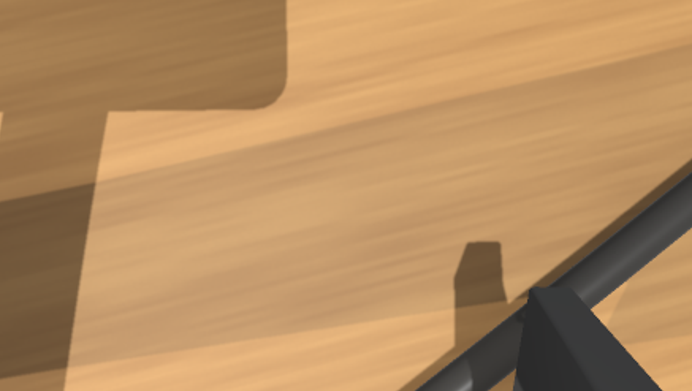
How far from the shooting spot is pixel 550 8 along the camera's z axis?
136mm

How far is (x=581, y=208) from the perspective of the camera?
0.138 m

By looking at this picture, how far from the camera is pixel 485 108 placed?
0.134 m

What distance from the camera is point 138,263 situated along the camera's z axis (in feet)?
0.396

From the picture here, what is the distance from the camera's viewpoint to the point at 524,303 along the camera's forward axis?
0.135 metres

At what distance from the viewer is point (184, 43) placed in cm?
12.2

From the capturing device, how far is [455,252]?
13.3 centimetres

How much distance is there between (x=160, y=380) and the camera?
122 millimetres

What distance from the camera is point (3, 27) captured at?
0.115 metres
